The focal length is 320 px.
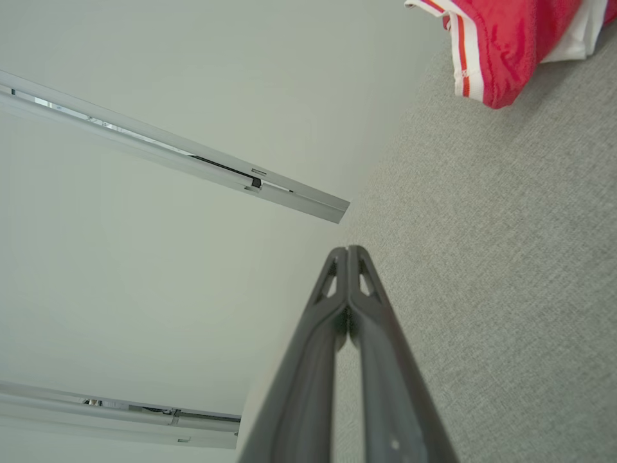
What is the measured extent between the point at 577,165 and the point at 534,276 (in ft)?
0.20

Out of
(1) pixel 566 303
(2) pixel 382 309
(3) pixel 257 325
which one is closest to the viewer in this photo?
(2) pixel 382 309

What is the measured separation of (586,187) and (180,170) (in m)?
0.78

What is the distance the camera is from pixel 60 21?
0.62 metres

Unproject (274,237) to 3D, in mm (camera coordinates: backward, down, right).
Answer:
(-883, 17, -92)

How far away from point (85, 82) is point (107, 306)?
2.104ft

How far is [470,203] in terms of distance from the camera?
0.21 m

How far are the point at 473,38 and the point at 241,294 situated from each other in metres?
0.92

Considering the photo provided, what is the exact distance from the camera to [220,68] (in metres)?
0.66

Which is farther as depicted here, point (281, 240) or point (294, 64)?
point (281, 240)

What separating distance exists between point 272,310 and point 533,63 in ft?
3.19

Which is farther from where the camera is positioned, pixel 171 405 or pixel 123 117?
pixel 171 405

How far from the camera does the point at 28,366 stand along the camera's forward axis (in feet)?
3.67

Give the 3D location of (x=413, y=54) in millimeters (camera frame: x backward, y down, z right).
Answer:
(-636, -368, 218)

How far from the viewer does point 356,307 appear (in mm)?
77

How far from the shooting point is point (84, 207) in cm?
82.5

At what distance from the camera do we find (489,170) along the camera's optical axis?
0.672 feet

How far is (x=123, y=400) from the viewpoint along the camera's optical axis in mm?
1256

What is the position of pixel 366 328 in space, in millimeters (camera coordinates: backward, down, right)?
(-73, 22, 13)

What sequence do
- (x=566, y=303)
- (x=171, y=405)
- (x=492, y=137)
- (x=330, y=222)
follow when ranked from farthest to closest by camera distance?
1. (x=171, y=405)
2. (x=330, y=222)
3. (x=492, y=137)
4. (x=566, y=303)

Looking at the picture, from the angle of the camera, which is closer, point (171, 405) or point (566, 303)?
point (566, 303)

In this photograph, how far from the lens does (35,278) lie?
932 millimetres
